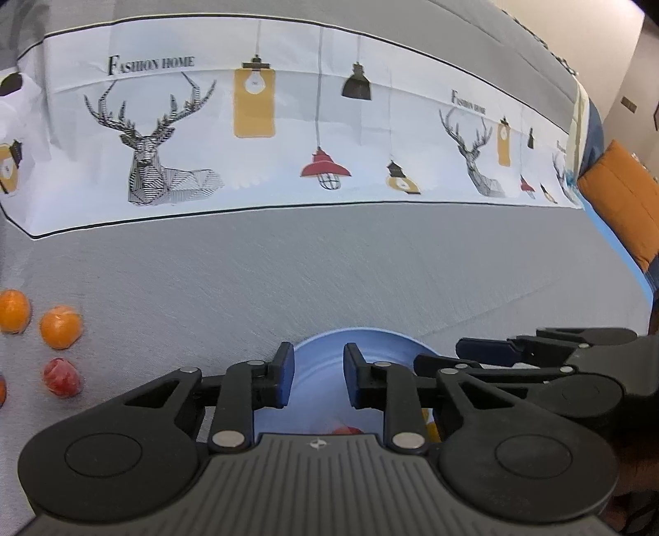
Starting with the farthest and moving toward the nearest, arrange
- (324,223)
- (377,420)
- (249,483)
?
(324,223)
(377,420)
(249,483)

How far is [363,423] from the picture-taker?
220 mm

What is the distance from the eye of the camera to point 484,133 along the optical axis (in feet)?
1.93

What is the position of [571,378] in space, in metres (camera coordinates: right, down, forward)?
(0.122, 0.050, 0.106)

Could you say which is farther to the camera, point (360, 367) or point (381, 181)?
point (381, 181)

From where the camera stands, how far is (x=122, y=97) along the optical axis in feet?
0.99

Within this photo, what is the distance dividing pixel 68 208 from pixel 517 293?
0.62 meters

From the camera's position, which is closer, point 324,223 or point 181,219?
point 181,219

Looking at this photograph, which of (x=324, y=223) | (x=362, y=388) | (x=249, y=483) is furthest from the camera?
(x=324, y=223)

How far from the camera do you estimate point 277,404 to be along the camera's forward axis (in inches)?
3.98

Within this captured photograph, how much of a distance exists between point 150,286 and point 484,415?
278 millimetres

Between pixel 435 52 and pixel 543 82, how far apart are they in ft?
1.63

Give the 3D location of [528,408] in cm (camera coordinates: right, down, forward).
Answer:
(5.5, 3.5, 6.2)

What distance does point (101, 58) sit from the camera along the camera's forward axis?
0.824 feet

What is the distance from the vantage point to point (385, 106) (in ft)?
1.52

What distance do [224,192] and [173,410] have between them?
1.109 ft

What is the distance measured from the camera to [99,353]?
19.9 cm

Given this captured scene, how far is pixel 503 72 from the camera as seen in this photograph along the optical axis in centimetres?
53.7

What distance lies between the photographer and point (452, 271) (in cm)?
37.5

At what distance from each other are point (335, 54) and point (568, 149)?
1.04 m

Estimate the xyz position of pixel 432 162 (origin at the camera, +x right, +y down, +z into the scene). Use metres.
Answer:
(0.212, -0.216, 0.532)

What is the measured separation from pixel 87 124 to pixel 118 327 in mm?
302

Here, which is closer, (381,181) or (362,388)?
(362,388)
